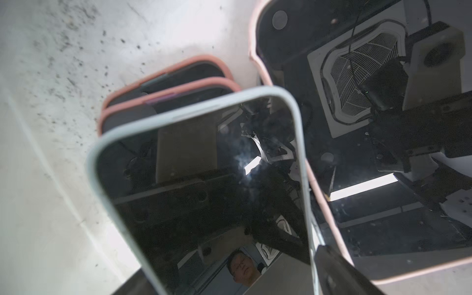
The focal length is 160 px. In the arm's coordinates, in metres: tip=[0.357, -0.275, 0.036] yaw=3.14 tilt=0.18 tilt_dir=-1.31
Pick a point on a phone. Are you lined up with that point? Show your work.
Phone: pixel (200, 66)
Spot straight below the gripper: (242, 226)
Offset right in the picture ≈ -0.020 m
Offset up in the picture ≈ 0.091 m
Picture right, in the arm's axes = (cos(yaw), sin(yaw)) = (cos(3.14), sin(3.14)) = (-1.000, 0.002)
Picture up, in the arm's axes = (-sin(yaw), cos(yaw)) = (-0.002, -1.000)
Move = offset right * picture right + offset up * picture up = -0.020 * (-1.000, 0.002) + 0.091 * (-0.002, -1.000) = (0.020, -0.091) m
Target = tip + move = (0.357, -0.275) + (0.020, -0.091) = (0.377, -0.366) m
Length of the move = sqrt(0.020^2 + (-0.091)^2) = 0.093 m
Lined up (within 0.02 m)? 0.093 >= 0.02, so no
